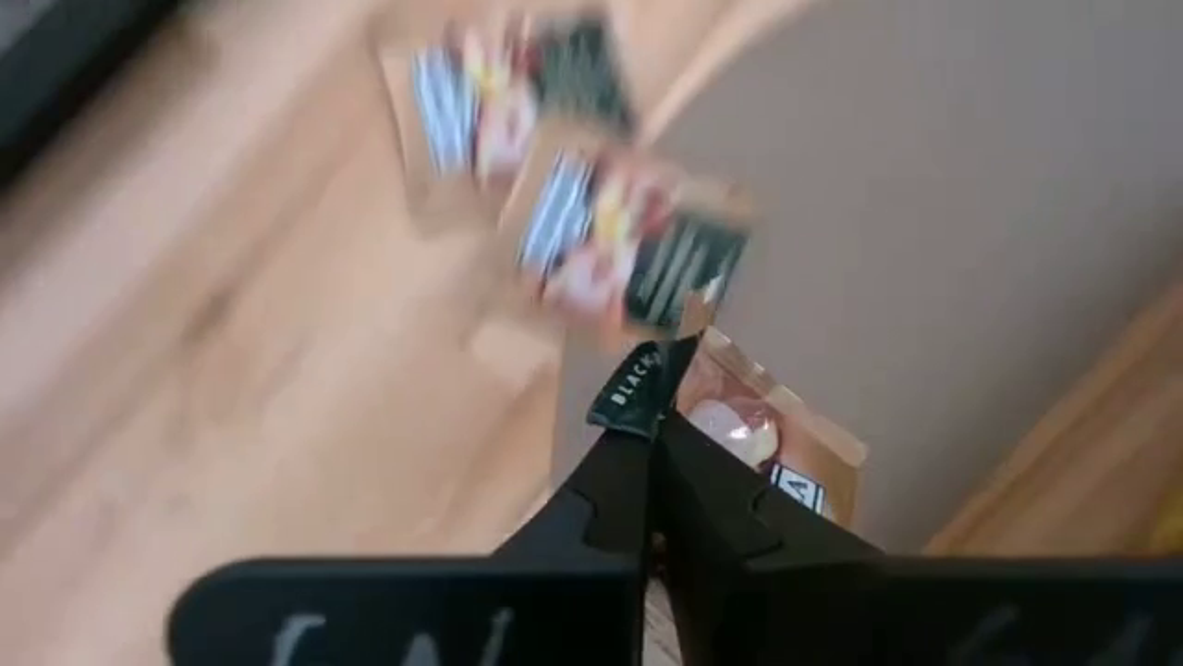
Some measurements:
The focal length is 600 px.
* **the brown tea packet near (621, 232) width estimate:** 7cm
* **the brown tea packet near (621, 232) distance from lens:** 19cm
